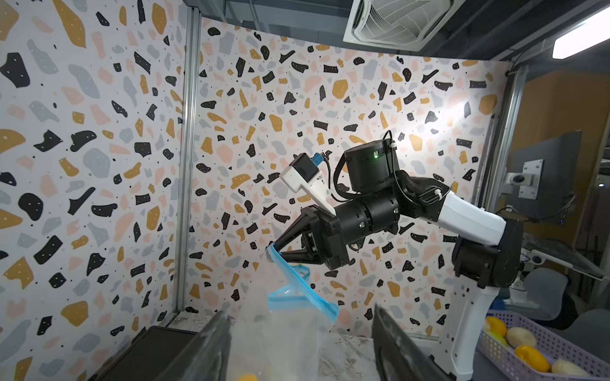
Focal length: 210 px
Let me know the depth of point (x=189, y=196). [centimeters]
75.2 centimeters
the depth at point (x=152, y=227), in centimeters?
62.1 centimeters
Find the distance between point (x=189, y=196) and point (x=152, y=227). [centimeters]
16.1 centimeters
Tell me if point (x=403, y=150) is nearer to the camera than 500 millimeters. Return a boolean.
false
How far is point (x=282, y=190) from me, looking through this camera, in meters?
0.762 meters
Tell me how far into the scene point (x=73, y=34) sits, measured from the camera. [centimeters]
36.9 centimeters
